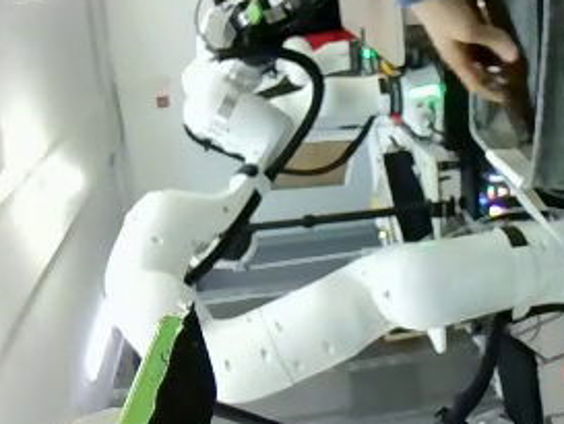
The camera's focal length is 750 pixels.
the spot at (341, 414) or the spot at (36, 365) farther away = spot at (341, 414)
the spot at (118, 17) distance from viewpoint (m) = 5.38
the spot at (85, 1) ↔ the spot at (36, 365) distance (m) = 2.53
